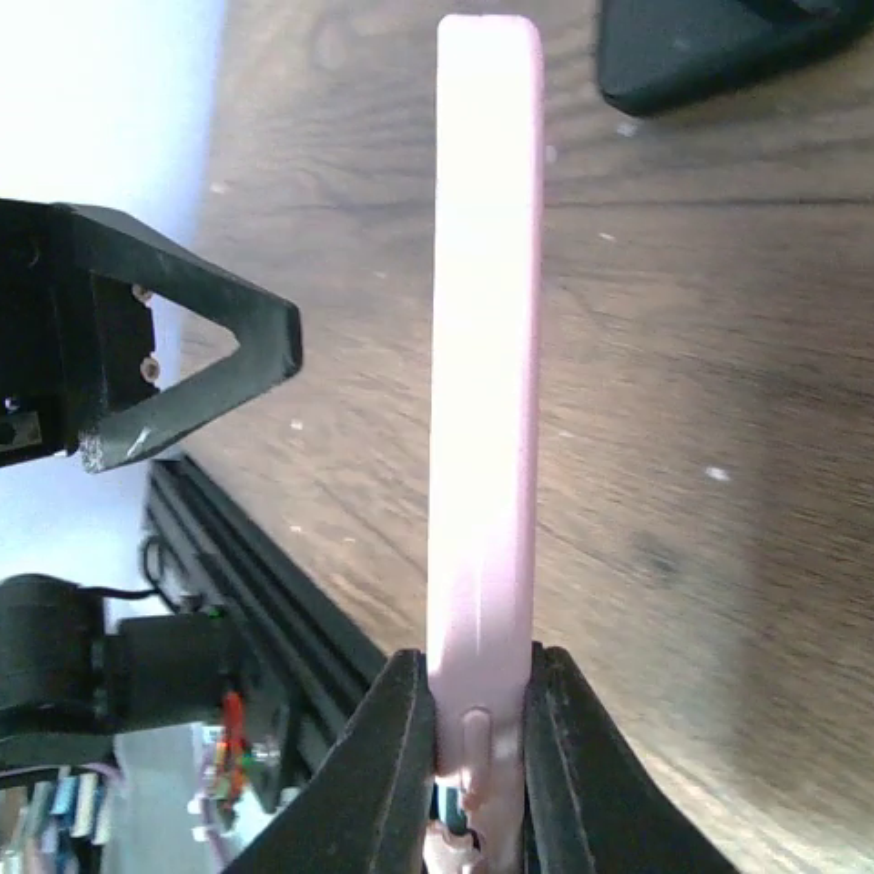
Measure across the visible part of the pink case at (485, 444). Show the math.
Actual size ≈ 1.1 cm
Opposite edges: (430, 443), (536, 445)
Size in pixels = √((536 - 430)² + (445 - 443)²) = 106 px
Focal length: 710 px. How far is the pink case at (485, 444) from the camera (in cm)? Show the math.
Depth = focal length · actual size / size in pixels = 710 · 1.1 / 106 = 7.4 cm
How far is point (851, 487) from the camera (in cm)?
14.4
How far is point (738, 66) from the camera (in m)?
0.162
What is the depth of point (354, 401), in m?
0.329
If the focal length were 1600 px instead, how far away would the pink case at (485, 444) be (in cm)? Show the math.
Depth = focal length · actual size / size in pixels = 1600 · 1.1 / 106 = 16.6 cm
